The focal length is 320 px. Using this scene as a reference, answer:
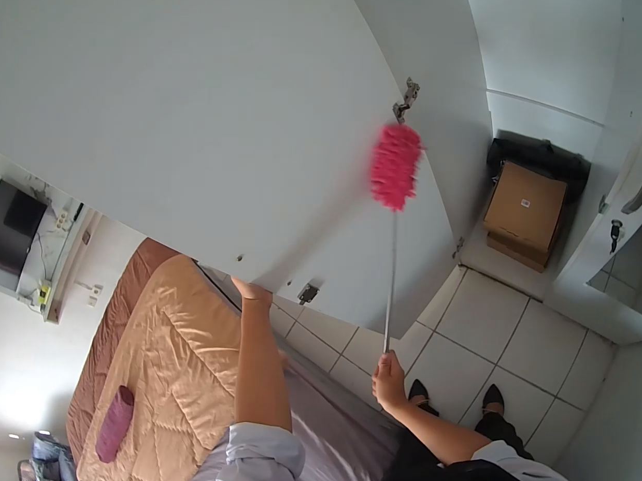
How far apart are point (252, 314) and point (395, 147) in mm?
343

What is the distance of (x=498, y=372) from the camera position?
3.344ft

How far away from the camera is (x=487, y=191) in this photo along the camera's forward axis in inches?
43.13

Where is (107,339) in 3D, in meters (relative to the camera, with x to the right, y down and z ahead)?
(-1.144, 0.535, 1.363)

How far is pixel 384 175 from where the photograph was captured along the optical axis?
0.50 m

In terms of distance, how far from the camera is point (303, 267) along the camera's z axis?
1.797 feet

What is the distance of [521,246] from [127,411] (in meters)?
1.63

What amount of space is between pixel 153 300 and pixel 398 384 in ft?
3.46

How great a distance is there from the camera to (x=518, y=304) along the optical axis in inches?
42.30

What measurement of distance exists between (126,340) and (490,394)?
60.95 inches

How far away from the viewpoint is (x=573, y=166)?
75.3cm

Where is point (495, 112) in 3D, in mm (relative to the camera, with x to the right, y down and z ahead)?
(588, -428, 891)

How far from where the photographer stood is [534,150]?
862mm

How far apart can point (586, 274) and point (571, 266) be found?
0.05 meters

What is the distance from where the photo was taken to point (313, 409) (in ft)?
2.65

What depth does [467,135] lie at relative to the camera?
79.4cm

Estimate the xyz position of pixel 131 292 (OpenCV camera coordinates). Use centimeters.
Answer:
(-91.9, 25.5, 133.7)

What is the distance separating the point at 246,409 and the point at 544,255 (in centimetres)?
100.9
